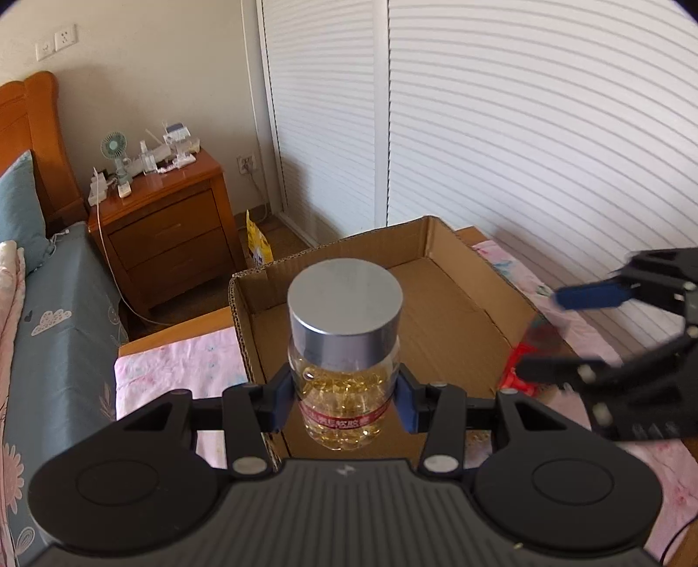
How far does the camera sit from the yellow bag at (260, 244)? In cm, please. ~96.2 centimetres
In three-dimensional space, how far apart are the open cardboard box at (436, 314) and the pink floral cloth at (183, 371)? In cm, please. ~28.9 centimetres
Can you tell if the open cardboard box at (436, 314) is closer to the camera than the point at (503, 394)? no
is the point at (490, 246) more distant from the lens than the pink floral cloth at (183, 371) yes
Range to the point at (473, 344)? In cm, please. ~31.1 centimetres
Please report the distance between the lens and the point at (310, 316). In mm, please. ~97 millimetres
